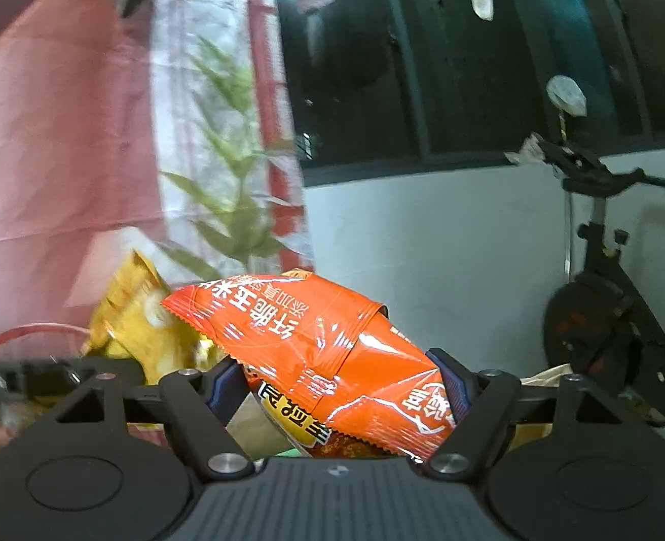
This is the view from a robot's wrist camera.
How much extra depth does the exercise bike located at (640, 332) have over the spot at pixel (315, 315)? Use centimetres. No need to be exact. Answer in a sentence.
The depth of the exercise bike located at (640, 332) exceeds that of the spot at pixel (315, 315) by 72 cm.
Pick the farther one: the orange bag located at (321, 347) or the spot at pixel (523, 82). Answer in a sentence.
Of the orange bag located at (321, 347) and the spot at pixel (523, 82), the more distant from the viewpoint is the spot at pixel (523, 82).
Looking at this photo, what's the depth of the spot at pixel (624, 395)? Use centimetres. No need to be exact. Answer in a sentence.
Relative to the camera, the spot at pixel (624, 395) sits at a depth of 100 cm.
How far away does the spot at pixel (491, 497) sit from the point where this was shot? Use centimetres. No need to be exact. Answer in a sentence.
In this image, the depth of the spot at pixel (491, 497) is roughly 5 cm.
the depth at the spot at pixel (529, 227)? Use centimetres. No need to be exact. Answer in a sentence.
The range from the camera to the spot at pixel (529, 227) is 137 cm.
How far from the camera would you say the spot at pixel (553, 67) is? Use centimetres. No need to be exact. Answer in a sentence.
The camera sees the spot at pixel (553, 67) at a depth of 139 cm.
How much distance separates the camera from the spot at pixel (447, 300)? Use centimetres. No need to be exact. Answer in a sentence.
From the viewpoint of this photo, the spot at pixel (447, 300) is 133 cm away.
